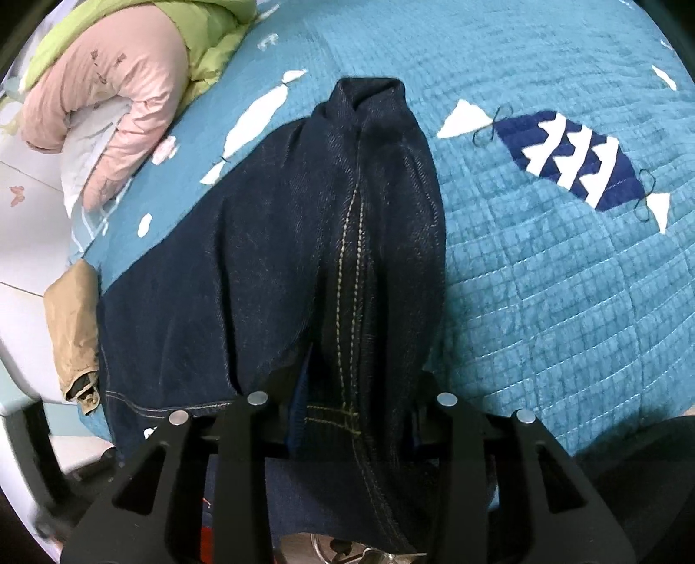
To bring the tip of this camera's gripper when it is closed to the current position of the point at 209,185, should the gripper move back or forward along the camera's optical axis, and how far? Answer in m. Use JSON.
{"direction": "forward", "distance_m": 0.123}

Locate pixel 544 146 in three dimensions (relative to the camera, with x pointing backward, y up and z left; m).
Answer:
(-0.109, 0.079, -0.115)

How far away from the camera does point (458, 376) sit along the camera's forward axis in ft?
0.365

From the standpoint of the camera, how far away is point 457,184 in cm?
13.0

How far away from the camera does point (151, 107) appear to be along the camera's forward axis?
1.010ft

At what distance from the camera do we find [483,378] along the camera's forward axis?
0.106 meters

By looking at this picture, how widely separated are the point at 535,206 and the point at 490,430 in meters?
0.108

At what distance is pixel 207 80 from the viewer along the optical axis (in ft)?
1.176

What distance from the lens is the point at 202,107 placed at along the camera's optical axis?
34.7 centimetres

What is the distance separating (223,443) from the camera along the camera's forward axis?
5.8cm

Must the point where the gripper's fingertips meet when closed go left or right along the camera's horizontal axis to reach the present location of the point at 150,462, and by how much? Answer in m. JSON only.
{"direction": "left", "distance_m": 0.057}

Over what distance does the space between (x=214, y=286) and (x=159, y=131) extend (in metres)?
0.451

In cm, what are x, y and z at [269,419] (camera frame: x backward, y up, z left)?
(-7.3, -4.2, 2.4)

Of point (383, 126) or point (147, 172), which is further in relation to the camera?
point (147, 172)

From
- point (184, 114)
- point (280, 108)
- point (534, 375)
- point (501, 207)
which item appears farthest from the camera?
point (184, 114)

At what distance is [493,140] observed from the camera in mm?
125

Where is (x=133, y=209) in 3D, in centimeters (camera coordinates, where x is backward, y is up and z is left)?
(-38.8, 14.4, 41.9)

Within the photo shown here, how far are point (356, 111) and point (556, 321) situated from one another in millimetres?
167

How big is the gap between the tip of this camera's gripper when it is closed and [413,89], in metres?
0.192

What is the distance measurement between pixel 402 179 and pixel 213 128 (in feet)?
1.047

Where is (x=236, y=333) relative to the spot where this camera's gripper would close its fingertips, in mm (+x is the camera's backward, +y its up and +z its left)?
(-34, 3, 73)

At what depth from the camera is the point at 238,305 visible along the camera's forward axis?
0.165 meters

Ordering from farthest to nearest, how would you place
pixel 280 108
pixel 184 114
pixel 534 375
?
pixel 184 114, pixel 280 108, pixel 534 375

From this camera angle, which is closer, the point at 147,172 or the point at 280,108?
the point at 280,108

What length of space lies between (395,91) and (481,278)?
0.446 ft

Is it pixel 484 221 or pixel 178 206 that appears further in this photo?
pixel 178 206

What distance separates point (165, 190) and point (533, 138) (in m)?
0.436
